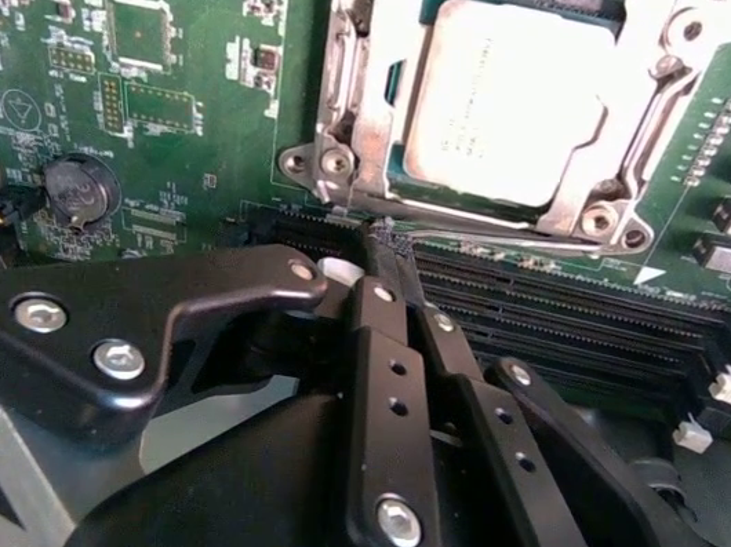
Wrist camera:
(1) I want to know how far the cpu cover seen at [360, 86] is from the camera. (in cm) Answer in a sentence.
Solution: From where the picture was taken, the cpu cover seen at [360, 86] is about 13.3 cm away.
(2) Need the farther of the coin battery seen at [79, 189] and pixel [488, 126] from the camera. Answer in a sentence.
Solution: Depth comparison of the coin battery seen at [79, 189] and pixel [488, 126]: the farther is the coin battery seen at [79, 189].
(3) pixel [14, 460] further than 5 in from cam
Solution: no
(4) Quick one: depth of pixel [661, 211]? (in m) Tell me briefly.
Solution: Along the camera's viewing axis, pixel [661, 211] is 0.145 m out.
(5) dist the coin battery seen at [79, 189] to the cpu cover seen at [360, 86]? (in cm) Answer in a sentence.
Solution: The actual distance between the coin battery seen at [79, 189] and the cpu cover seen at [360, 86] is close to 9.3 cm.
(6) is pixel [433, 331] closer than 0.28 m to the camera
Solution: yes
